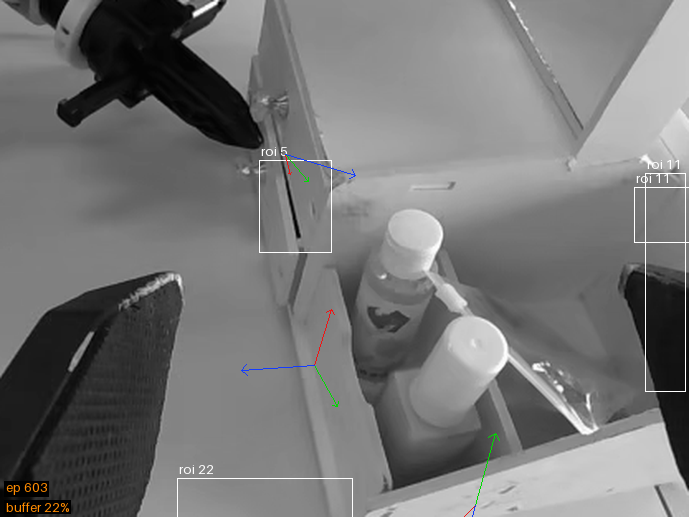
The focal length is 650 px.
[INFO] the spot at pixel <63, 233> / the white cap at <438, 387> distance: 8.8 inches
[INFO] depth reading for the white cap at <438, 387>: 9.5 inches
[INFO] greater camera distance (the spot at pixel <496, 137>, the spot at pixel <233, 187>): The spot at pixel <233, 187>
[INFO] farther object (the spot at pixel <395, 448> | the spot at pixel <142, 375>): The spot at pixel <395, 448>
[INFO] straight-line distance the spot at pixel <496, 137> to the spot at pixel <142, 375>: 9.4 inches
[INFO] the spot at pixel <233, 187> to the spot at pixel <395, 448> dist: 7.9 inches
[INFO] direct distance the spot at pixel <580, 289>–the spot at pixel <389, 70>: 6.9 inches
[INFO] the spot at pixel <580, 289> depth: 14.9 inches
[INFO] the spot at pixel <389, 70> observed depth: 12.1 inches
